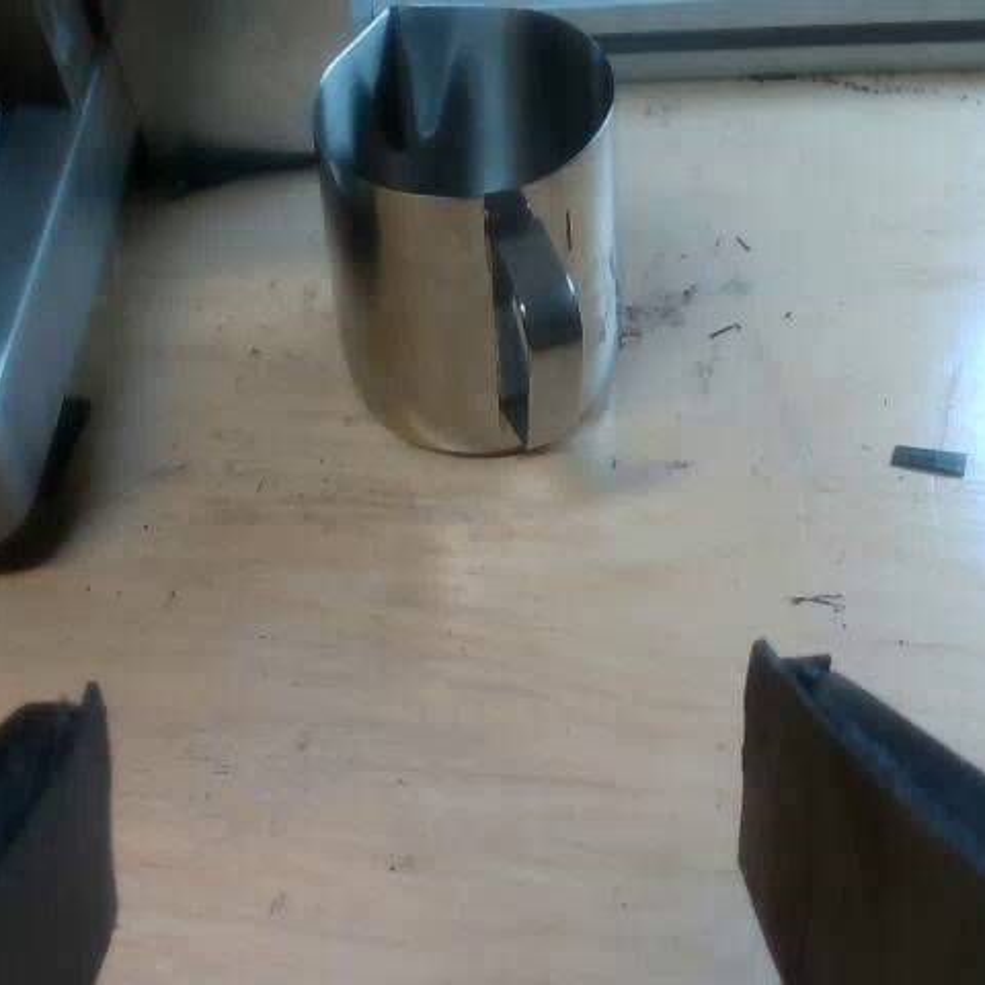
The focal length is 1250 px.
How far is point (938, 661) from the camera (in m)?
0.296
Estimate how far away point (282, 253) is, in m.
0.407
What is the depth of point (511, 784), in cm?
28.9
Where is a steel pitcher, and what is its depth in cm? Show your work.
Location: (468, 228)
Edges: (329, 234), (614, 227)
Span in pixels = √((614 - 329)² + (234 - 227)²) = 285 px
Physical span ≈ 7.0 cm
Distance = focal length · physical span / span in pixels = 1250 · 7.0 / 285 = 30.7 cm
